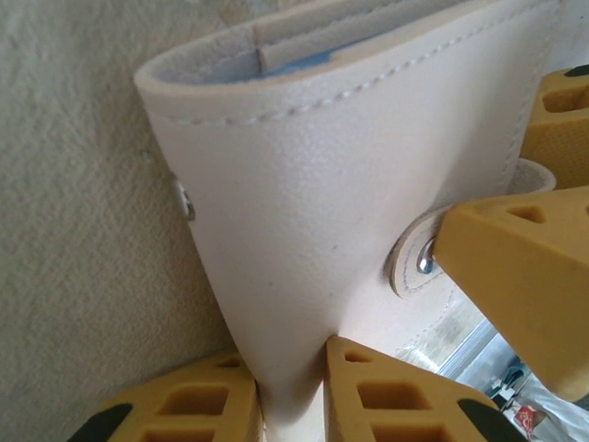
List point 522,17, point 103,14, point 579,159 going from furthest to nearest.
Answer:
point 579,159
point 522,17
point 103,14

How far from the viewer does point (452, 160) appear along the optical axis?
6.9 centimetres

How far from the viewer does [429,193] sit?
70 mm

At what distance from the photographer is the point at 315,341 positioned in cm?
7.2

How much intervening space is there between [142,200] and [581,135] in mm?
95

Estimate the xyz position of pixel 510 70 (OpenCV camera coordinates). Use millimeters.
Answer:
(38, -26, 66)

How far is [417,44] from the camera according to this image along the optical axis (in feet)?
0.156

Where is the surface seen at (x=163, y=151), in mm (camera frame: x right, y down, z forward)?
(-17, -9, 48)

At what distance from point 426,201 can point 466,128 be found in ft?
0.047

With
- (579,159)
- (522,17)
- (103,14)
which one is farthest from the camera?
(579,159)

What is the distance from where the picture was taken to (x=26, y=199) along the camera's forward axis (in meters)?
0.044

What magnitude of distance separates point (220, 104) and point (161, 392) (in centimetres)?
5.5

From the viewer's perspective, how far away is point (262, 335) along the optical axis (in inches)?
2.46

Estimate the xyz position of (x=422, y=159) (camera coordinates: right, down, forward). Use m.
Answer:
(0.021, -0.010, 0.061)

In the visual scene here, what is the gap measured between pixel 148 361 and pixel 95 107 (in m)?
0.049

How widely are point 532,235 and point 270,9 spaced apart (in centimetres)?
5.6

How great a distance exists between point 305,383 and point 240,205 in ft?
0.155

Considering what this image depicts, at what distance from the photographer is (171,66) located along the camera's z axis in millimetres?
45

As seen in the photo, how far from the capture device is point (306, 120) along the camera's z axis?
4.2 centimetres

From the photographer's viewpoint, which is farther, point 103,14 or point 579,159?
point 579,159

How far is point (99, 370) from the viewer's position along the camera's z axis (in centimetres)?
6.5

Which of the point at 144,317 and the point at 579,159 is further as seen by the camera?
the point at 579,159

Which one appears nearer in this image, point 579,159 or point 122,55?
point 122,55
